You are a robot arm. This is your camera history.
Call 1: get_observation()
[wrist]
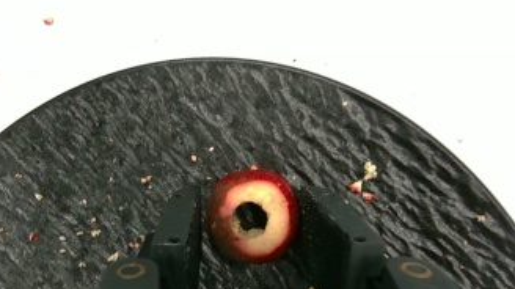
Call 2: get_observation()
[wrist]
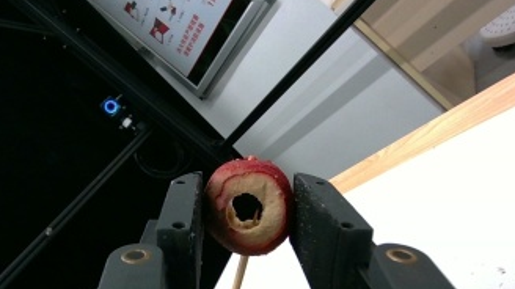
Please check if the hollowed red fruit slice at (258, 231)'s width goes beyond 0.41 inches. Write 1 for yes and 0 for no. 1
